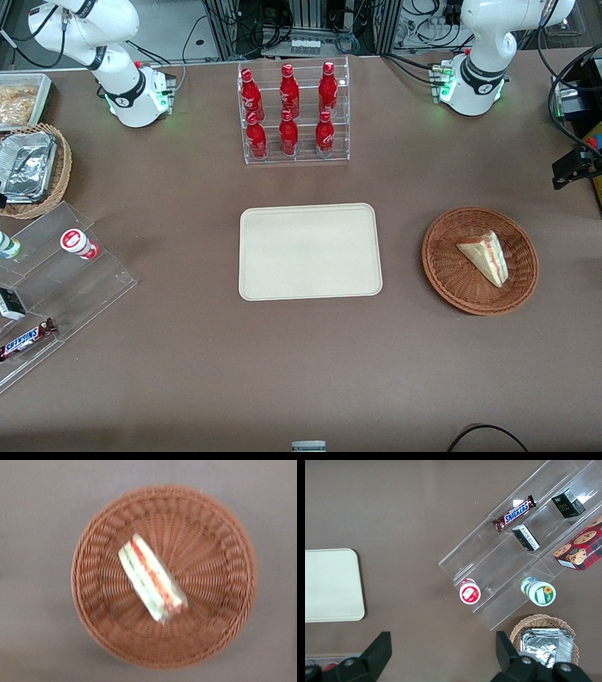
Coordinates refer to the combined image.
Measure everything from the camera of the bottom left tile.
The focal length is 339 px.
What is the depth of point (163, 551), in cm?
56.7
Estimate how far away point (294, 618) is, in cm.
60.2
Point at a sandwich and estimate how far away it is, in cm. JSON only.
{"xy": [152, 577], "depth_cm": 49.5}
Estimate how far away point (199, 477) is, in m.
0.555
